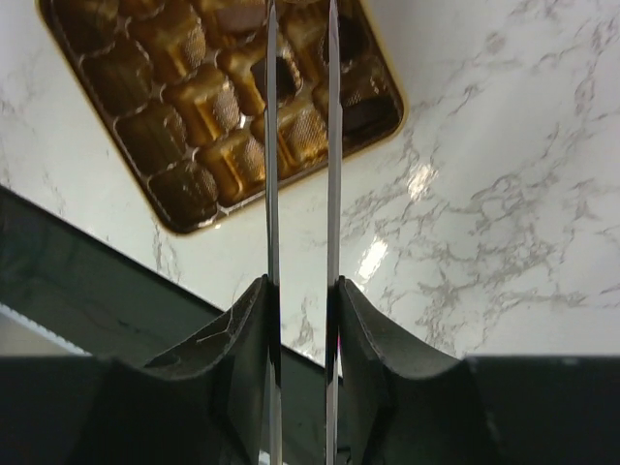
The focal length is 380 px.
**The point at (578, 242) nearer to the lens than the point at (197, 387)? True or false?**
False

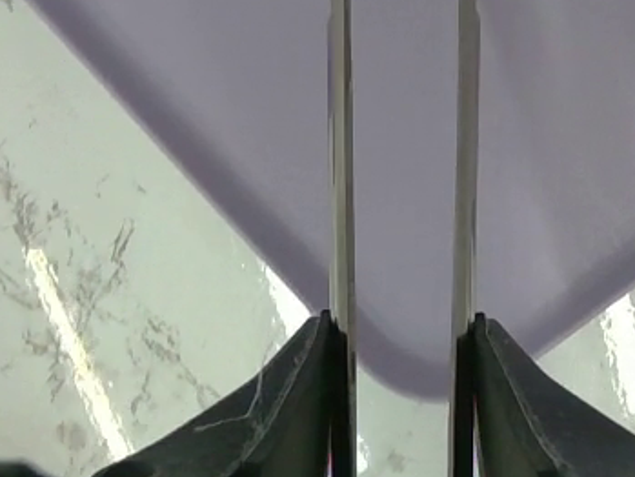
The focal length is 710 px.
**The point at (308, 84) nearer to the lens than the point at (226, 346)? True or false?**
True

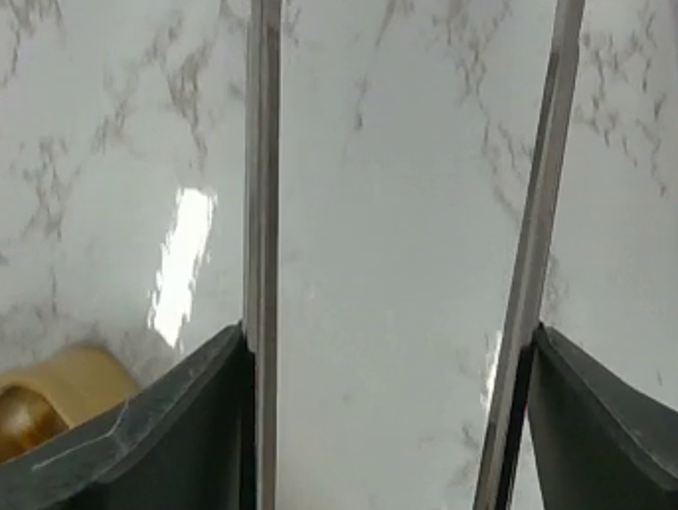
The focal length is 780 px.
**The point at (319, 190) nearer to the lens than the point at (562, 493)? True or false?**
False

